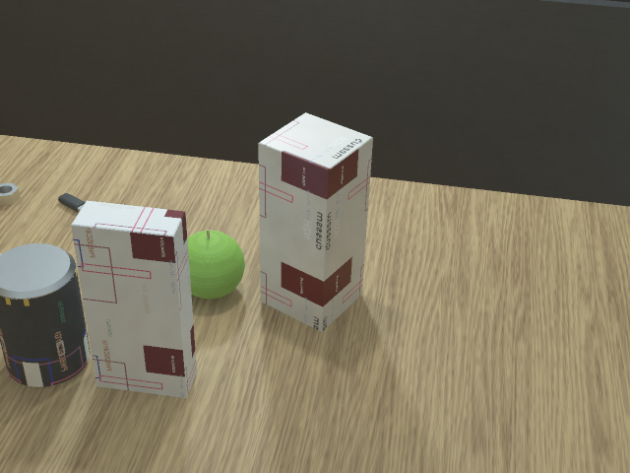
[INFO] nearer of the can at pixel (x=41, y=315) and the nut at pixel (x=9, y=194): The can
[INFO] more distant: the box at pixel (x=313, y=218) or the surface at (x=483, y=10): The surface at (x=483, y=10)
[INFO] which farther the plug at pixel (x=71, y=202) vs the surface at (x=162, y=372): The plug at pixel (x=71, y=202)
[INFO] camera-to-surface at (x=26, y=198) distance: 105.2 cm
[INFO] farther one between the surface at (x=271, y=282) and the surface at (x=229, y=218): The surface at (x=229, y=218)
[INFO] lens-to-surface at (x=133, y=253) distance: 71.8 cm
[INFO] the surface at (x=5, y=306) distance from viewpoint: 75.5 cm
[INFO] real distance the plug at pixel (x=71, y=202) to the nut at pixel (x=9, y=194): 7.1 cm
